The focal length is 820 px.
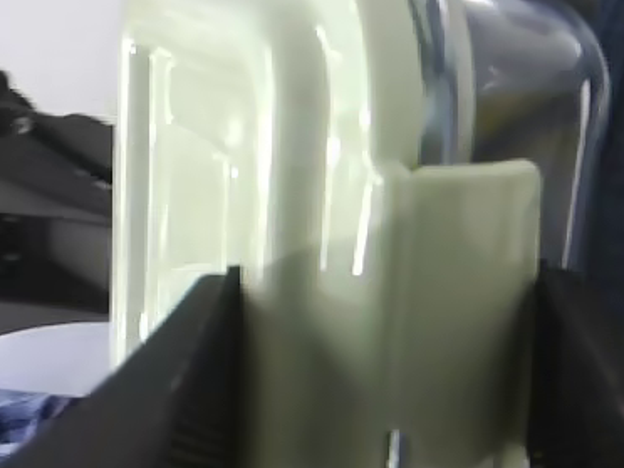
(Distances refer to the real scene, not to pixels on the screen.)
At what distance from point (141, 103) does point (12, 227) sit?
0.102m

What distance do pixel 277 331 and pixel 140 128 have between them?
0.057 metres

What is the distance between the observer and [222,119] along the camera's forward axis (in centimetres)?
11.9

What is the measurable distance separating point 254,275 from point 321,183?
1.6cm

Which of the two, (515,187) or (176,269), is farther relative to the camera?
(176,269)

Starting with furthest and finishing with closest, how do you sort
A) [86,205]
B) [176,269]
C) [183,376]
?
[86,205]
[176,269]
[183,376]

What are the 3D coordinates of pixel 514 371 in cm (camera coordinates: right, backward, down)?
(2.6, -10.6, 1.8)

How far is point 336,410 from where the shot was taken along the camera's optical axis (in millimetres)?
102

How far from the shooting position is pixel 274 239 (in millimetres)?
104

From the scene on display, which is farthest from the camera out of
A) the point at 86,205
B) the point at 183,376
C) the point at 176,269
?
the point at 86,205

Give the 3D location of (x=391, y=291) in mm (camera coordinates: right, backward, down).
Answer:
(9, -96, 7)

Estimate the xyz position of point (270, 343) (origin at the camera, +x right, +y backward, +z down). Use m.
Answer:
(-0.005, -0.107, 0.014)

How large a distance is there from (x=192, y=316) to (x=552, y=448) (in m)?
0.046

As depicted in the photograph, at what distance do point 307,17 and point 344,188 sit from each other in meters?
0.023

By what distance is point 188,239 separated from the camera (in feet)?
0.439

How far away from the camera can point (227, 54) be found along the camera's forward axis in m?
0.113

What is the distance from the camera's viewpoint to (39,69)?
90.8 cm

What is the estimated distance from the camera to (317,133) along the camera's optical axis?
0.101m

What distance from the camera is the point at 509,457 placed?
11.1 cm

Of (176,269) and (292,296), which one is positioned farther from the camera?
(176,269)

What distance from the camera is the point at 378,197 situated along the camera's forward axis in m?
0.094

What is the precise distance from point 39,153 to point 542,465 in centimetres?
17.7

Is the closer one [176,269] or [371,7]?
[371,7]
